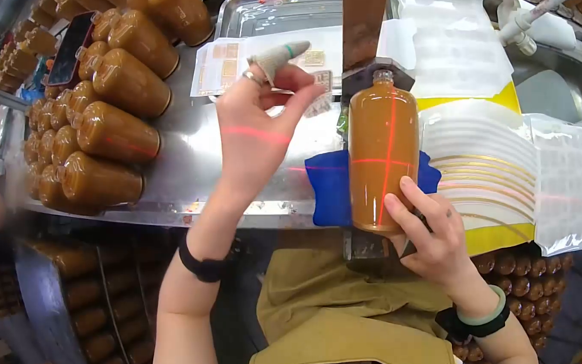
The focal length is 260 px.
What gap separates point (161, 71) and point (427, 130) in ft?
1.667

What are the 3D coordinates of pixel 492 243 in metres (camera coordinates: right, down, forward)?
(0.325, 0.105, 0.330)

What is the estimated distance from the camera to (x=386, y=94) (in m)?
0.277

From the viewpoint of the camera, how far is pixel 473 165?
0.338m

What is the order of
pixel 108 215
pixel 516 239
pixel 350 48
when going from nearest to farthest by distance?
pixel 350 48, pixel 516 239, pixel 108 215

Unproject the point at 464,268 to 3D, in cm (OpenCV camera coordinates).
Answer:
(20.4, 10.7, 25.4)

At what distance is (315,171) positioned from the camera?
0.369m

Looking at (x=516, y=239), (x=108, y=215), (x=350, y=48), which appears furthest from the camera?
(x=108, y=215)

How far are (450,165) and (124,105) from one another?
21.19 inches

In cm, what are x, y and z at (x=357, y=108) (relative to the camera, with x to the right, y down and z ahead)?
(7.6, -8.5, 29.1)

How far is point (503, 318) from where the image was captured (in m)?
0.233

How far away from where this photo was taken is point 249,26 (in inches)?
17.47

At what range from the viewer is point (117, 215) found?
482mm

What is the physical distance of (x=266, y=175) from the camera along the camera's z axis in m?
0.243

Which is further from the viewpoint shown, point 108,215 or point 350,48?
point 108,215

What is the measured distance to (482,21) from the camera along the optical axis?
35.7cm

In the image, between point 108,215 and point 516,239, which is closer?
point 516,239

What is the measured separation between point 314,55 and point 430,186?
0.941 feet

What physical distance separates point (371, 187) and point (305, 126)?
188mm

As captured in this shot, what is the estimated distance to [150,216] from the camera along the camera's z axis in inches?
18.16

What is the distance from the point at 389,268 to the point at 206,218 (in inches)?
13.94

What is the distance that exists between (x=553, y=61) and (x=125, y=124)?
40.88 inches
